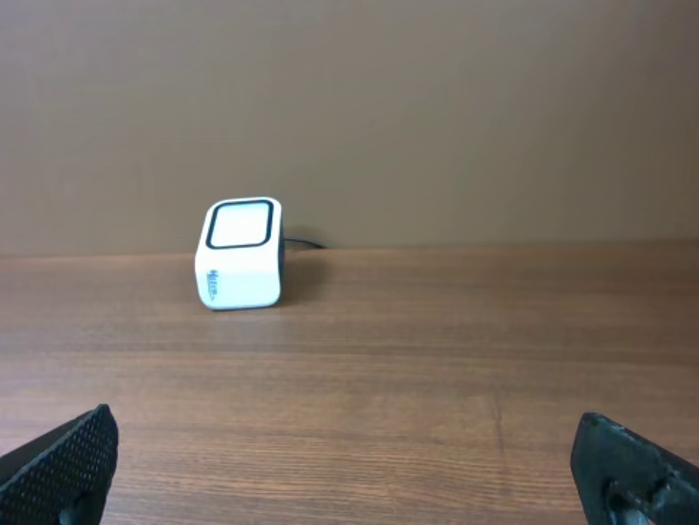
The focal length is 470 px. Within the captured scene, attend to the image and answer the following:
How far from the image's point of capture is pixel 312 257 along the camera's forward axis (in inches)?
24.74

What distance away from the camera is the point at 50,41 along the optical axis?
0.56 meters

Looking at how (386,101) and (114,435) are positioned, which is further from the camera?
(386,101)

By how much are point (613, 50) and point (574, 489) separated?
456 millimetres

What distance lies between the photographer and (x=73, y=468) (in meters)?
0.08

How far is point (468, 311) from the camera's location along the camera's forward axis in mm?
483

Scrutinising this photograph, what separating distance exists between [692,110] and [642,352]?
31.0 centimetres

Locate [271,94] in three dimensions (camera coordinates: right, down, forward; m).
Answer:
(-0.094, -0.203, 0.566)

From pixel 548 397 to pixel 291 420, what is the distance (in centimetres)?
19.7

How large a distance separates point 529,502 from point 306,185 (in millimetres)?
441

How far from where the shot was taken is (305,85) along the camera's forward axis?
1.832ft

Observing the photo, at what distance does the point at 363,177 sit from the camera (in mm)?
601

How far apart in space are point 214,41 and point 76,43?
6.80 inches

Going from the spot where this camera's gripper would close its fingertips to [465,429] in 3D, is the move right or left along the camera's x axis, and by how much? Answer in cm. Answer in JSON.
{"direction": "right", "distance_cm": 8.4}

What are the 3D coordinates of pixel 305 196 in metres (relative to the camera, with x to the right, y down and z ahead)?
(-0.058, -0.087, 0.620)

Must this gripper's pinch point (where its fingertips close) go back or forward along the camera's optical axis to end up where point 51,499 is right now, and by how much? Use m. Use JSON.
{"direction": "back", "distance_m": 0.020}

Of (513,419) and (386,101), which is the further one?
(386,101)

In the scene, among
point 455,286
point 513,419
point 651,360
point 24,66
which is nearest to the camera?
point 513,419

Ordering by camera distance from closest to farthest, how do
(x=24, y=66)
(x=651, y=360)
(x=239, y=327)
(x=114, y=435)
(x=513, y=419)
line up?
1. (x=114, y=435)
2. (x=513, y=419)
3. (x=651, y=360)
4. (x=239, y=327)
5. (x=24, y=66)

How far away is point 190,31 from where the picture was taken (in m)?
0.54

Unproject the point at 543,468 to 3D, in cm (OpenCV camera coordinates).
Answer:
(12.5, 13.3, 30.5)

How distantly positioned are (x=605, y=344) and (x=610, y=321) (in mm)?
40

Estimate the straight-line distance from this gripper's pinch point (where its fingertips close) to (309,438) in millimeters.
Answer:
265

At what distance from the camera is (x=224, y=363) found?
1.410 feet

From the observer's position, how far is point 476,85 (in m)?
0.54

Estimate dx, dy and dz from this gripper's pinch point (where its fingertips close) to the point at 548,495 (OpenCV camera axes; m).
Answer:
(0.122, 0.107, 0.192)
